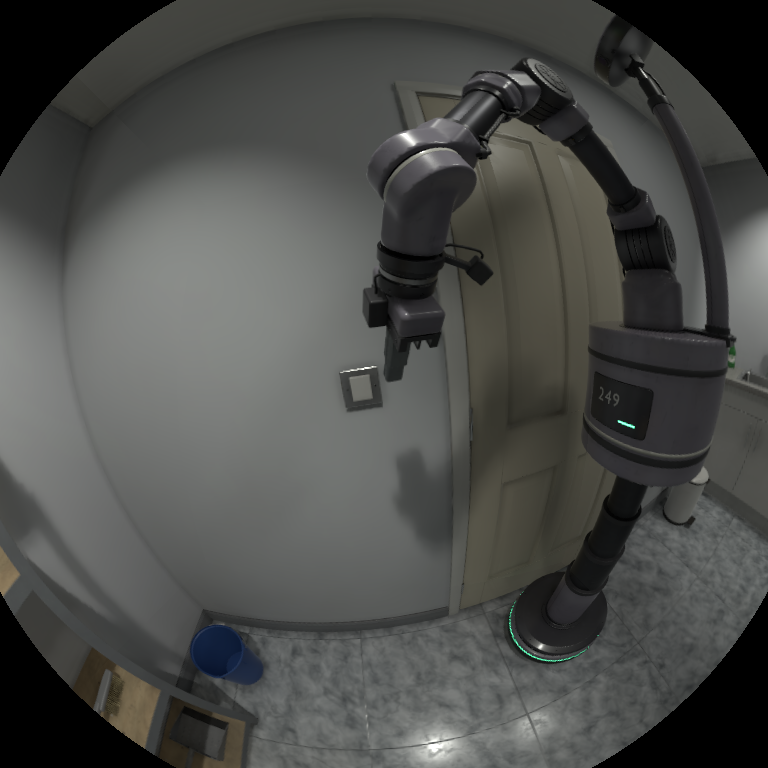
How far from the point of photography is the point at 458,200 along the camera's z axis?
19.2 centimetres

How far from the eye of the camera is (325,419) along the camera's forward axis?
0.604m

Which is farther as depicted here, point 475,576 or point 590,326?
point 475,576

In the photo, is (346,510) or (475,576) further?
(475,576)

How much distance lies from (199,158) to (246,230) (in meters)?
0.325

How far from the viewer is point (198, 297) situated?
499mm

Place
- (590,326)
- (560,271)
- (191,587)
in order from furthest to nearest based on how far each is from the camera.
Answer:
1. (191,587)
2. (560,271)
3. (590,326)

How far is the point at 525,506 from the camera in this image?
2.493 feet

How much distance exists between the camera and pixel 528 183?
50.3 centimetres

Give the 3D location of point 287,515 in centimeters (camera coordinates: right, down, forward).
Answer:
(-28.0, 38.2, 66.4)

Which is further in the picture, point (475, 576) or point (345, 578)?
point (475, 576)

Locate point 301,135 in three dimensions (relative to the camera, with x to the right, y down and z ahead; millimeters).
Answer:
(-204, -615, 421)

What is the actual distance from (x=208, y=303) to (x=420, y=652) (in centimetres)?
150.9

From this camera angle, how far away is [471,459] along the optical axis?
675mm

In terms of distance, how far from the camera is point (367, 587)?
0.783m

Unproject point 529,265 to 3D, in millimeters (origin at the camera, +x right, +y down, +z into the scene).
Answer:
(377, -307, 563)

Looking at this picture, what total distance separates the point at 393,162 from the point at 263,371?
1.700 feet

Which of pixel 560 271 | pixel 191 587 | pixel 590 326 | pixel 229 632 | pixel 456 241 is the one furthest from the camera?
pixel 191 587

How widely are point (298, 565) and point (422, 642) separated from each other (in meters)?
0.722

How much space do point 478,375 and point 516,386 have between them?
0.129 meters

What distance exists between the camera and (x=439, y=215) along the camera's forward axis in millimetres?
186

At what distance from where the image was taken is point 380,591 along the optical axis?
31.36 inches

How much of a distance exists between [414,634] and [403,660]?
0.497 feet
